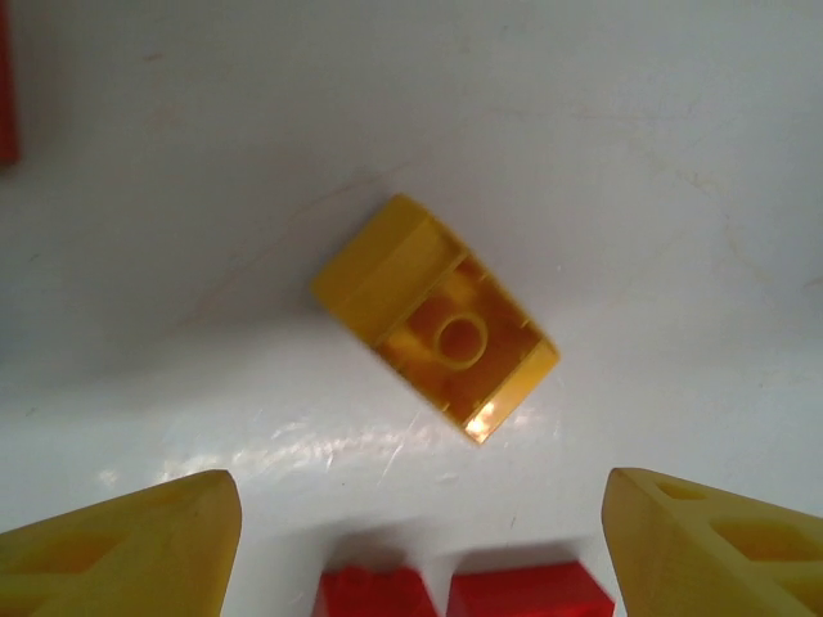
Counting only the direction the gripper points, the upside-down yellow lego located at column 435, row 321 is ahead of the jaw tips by 3cm.
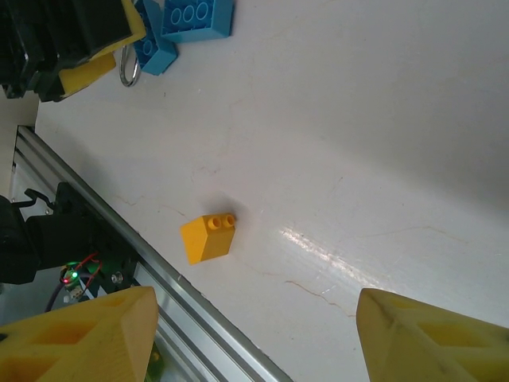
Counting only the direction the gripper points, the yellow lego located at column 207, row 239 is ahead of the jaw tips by 12cm.
